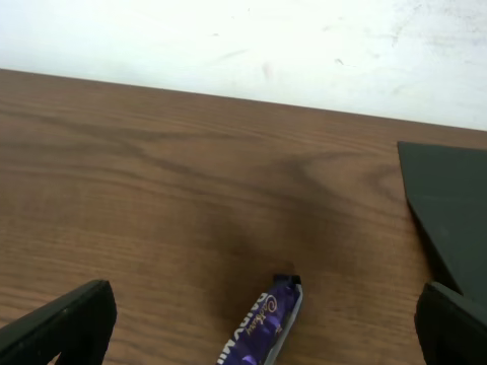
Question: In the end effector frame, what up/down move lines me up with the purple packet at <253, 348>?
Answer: down by 13.7 cm

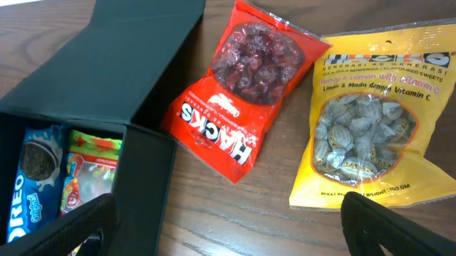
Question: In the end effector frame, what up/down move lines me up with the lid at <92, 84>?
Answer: up by 1.1 cm

